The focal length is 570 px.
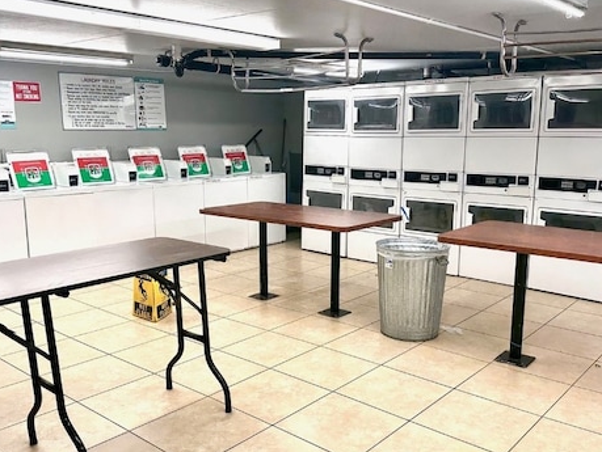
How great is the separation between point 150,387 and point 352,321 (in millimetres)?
1893

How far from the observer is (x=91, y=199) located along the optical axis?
6150 millimetres

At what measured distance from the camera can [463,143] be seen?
6134mm

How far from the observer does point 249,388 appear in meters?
3.55

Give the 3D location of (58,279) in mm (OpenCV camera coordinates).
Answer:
(-1112, 248, 2624)

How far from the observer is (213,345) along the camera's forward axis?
14.1ft

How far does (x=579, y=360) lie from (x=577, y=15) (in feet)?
7.80

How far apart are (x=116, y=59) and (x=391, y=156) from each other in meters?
3.19

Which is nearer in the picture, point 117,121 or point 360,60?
point 360,60

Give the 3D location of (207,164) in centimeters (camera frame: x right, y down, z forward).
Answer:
(-124, -82, 765)

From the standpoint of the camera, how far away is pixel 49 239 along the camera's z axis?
5845 millimetres

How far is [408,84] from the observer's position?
6484mm

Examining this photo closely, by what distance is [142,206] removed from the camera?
6.58m

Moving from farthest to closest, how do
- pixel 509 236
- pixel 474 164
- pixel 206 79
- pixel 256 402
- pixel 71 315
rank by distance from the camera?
pixel 206 79 > pixel 474 164 > pixel 71 315 > pixel 509 236 > pixel 256 402

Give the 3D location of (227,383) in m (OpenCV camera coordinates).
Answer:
(-0.46, 0.99, 3.56)

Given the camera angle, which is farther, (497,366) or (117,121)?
(117,121)

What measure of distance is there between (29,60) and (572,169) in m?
5.56

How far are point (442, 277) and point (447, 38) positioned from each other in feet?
7.37

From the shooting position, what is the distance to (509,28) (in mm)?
4586

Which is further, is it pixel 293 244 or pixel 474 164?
pixel 293 244

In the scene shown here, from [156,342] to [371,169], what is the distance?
11.8 feet

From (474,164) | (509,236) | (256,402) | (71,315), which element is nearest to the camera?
(256,402)

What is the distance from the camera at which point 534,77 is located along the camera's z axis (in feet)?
18.2
